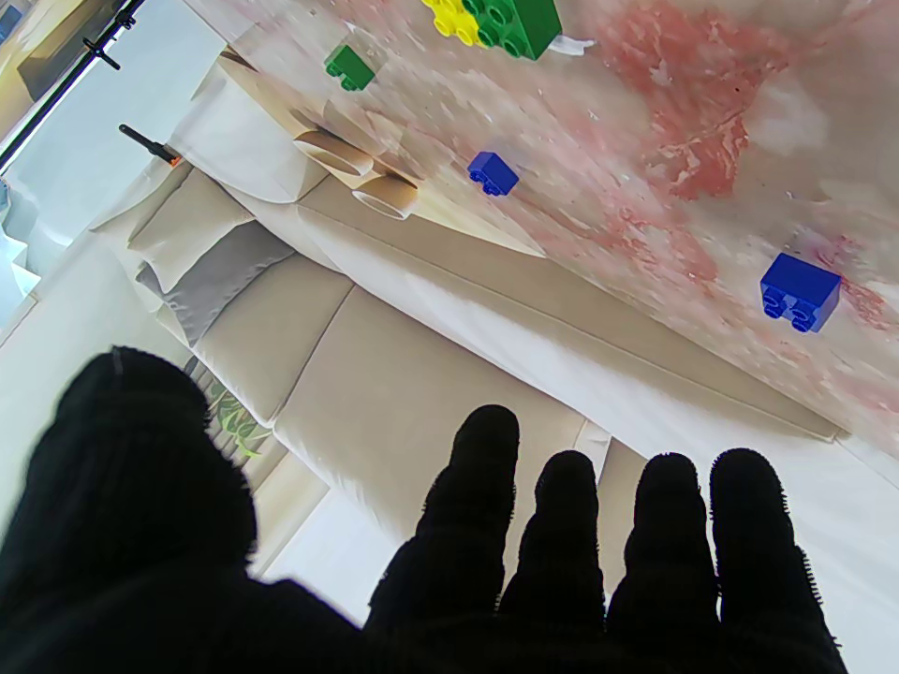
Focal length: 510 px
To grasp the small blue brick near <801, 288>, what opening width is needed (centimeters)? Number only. 3.6
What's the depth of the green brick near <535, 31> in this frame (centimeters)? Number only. 20.7
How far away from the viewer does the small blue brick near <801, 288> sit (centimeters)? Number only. 24.9
